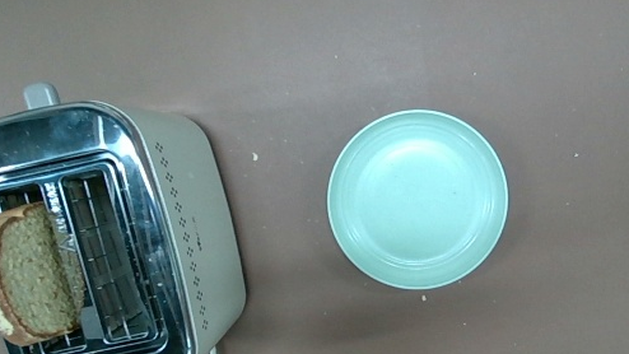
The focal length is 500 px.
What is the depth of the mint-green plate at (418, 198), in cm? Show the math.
Physical span ≈ 19.8 cm
Opposite edges: (353, 263), (480, 136)
Span in pixels = √((480 - 353)² + (263 - 136)²) = 180 px
Distance = focal length · physical span / span in pixels = 500 · 19.8 / 180 = 55.0 cm
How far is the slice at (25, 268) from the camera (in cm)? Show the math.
Physical span ≈ 10.1 cm
Opposite edges: (4, 211), (50, 337)
Span in pixels = √((50 - 4)² + (337 - 211)²) = 134 px
Distance = focal length · physical span / span in pixels = 500 · 10.1 / 134 = 37.7 cm
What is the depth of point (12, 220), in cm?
36.3
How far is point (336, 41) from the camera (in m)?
0.545
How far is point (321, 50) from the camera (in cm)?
54.7
